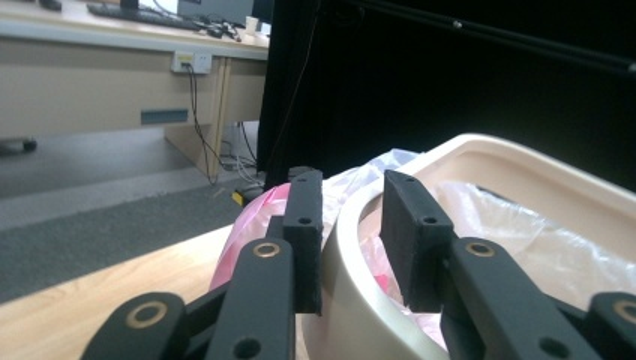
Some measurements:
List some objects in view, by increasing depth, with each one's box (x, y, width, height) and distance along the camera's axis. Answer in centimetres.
- office desk: [0, 226, 231, 134], 36.5 cm
- office desk: [0, 0, 268, 170], 111.0 cm
- white power outlet box: [171, 51, 41, 23], 139.9 cm
- black curtain: [258, 0, 378, 190], 143.1 cm
- white cup: [246, 16, 12, 20], 182.1 cm

